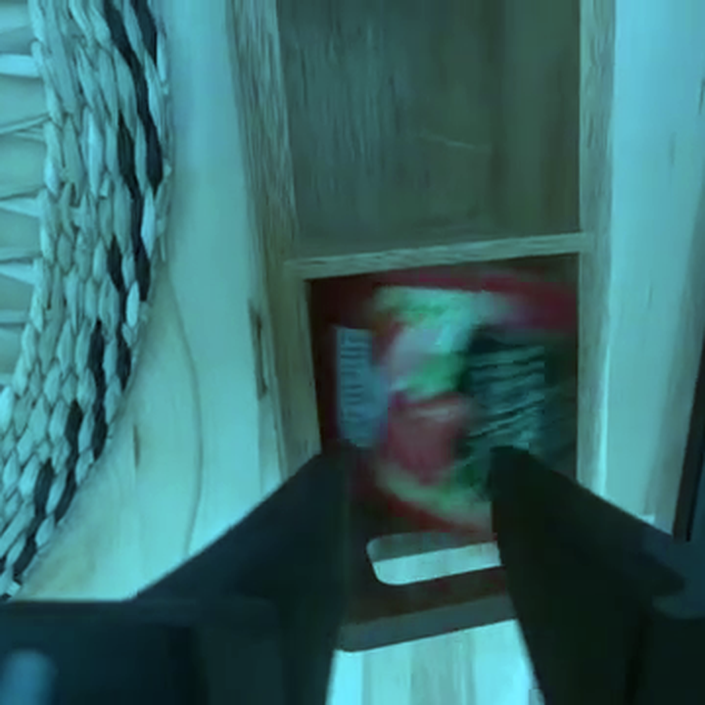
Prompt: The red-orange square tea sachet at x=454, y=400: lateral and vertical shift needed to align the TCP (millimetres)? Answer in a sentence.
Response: The horizontal and vertical correction to target the red-orange square tea sachet at x=454, y=400 is 6 mm to the right and 10 mm up.

